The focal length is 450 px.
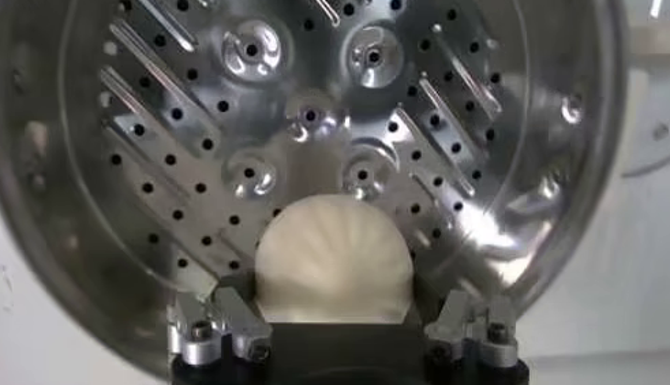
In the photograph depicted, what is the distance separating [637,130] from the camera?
0.489 metres

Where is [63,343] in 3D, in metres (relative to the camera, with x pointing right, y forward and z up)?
(-0.279, 0.448, -0.155)

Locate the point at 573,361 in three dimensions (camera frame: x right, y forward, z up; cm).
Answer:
(29.2, 56.7, -20.6)

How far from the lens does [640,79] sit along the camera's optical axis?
25.6 centimetres

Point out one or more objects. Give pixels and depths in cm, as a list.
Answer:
- bun [335,258]: 22.2 cm
- tray [309,100]: 26.5 cm

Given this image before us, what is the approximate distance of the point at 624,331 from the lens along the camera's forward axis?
0.592 meters

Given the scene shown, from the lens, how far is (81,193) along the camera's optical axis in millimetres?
254

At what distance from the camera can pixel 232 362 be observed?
14.5 cm

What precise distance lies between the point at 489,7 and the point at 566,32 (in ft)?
0.163

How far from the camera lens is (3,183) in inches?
7.33

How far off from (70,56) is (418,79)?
198 mm

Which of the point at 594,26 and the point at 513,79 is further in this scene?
the point at 513,79

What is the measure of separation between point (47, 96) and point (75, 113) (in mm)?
23

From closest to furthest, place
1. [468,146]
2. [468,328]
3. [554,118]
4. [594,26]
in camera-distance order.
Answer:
1. [468,328]
2. [594,26]
3. [554,118]
4. [468,146]

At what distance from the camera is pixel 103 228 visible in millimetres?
265

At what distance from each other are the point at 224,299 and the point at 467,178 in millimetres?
186

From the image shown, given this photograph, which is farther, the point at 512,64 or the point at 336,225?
the point at 512,64

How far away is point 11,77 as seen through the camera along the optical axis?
0.185 meters
